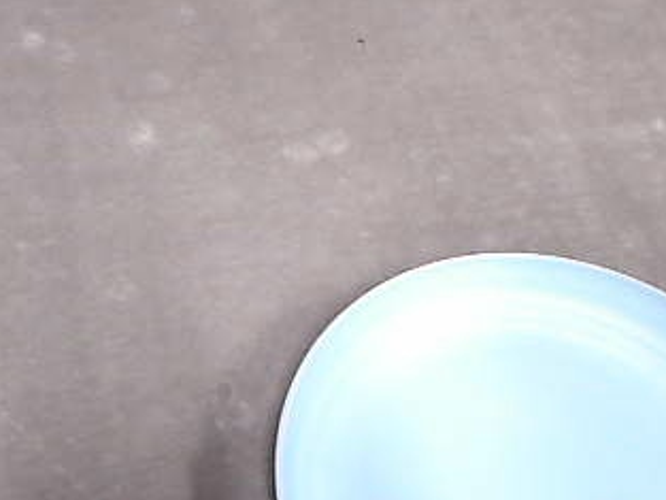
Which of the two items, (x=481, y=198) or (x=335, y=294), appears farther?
(x=481, y=198)

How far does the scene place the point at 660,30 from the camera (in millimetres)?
561

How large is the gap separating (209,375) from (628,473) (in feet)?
0.542

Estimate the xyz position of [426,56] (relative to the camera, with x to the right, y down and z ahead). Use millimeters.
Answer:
(49, -101, 521)

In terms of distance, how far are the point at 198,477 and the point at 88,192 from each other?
0.483 ft

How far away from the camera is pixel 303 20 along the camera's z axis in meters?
0.527

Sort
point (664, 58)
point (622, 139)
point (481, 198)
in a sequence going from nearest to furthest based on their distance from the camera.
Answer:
point (481, 198), point (622, 139), point (664, 58)

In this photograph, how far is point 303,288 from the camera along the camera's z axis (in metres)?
0.408

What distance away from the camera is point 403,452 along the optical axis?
0.355 metres

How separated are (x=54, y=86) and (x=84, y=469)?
0.205 meters

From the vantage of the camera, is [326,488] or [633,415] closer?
[326,488]

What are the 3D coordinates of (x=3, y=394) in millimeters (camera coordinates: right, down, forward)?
(-121, 53, 356)

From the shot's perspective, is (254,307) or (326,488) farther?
(254,307)

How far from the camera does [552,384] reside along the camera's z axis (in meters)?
0.383

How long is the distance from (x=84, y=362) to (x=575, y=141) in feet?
0.876

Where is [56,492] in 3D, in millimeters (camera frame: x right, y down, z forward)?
(-96, 85, 332)

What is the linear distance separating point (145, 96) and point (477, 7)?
19.8 centimetres

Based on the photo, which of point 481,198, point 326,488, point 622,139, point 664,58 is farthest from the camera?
point 664,58

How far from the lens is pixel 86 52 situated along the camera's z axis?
488mm

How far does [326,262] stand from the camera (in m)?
0.418

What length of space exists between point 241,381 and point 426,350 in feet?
0.246

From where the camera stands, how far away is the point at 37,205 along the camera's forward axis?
418 mm

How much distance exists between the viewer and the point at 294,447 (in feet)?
1.097
